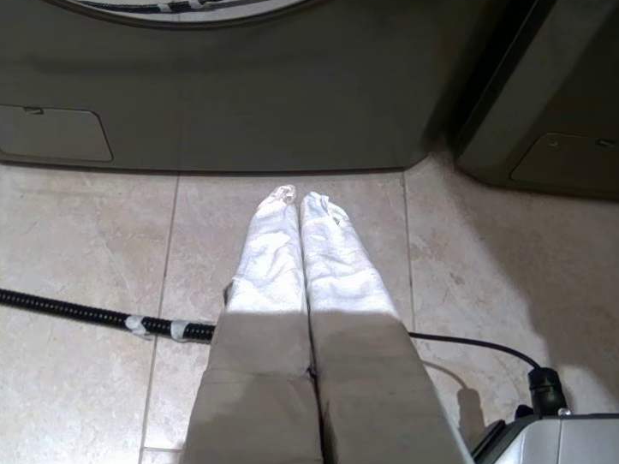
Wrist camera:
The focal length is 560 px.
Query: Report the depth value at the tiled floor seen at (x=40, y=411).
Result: 25.8 inches
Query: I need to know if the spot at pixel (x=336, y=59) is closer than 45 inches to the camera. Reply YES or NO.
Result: YES
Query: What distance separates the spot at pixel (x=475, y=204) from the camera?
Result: 33.7 inches
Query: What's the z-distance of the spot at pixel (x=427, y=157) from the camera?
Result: 34.7 inches
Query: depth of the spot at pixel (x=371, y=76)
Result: 26.1 inches
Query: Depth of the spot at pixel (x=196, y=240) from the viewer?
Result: 31.0 inches
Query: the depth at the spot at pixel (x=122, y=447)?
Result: 25.6 inches
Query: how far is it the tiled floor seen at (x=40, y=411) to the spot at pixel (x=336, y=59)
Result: 21.4 inches
